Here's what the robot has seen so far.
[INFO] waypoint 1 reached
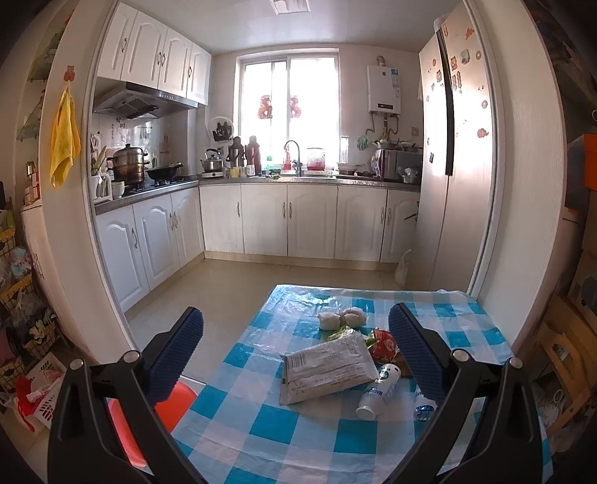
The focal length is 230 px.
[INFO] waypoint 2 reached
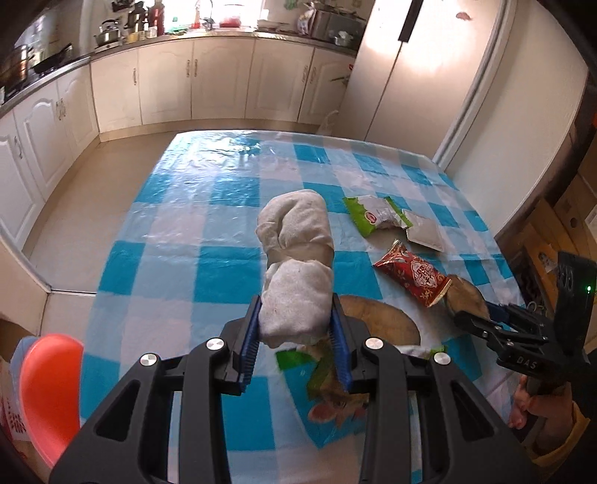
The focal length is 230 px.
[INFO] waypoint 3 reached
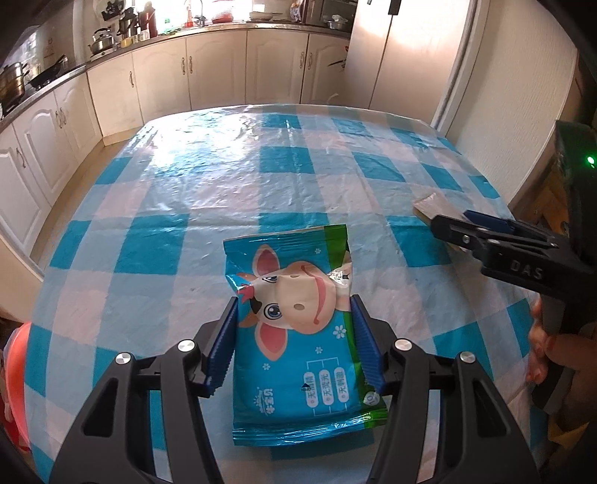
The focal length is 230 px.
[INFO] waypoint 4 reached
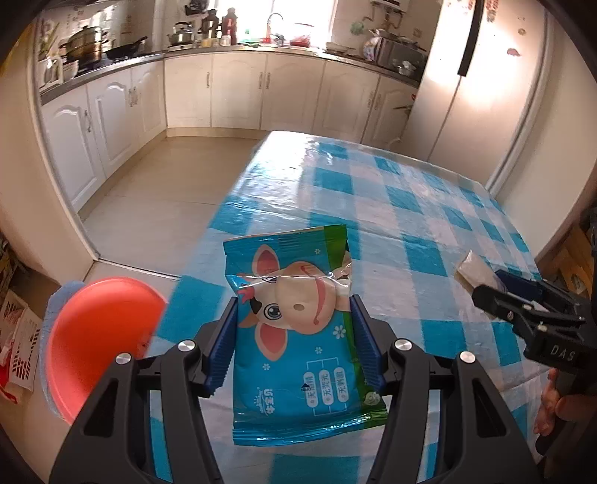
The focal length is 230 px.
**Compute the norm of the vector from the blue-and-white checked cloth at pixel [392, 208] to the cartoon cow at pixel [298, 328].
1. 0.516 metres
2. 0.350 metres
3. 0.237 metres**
3

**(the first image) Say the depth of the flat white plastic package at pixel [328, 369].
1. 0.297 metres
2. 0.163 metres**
1

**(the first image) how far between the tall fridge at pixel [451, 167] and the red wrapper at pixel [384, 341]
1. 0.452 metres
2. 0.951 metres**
2

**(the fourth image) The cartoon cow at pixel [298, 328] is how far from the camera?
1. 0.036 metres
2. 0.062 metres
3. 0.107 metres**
3

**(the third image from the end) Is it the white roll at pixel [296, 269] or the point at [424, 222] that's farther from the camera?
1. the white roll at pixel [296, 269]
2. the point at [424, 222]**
2

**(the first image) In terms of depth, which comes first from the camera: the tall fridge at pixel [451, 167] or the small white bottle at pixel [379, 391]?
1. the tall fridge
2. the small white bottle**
2

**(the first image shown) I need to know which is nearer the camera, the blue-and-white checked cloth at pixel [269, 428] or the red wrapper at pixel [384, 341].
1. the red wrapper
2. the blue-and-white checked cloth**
2

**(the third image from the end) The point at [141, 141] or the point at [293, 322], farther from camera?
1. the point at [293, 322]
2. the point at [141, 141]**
2

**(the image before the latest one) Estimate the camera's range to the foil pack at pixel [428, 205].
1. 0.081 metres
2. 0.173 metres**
2

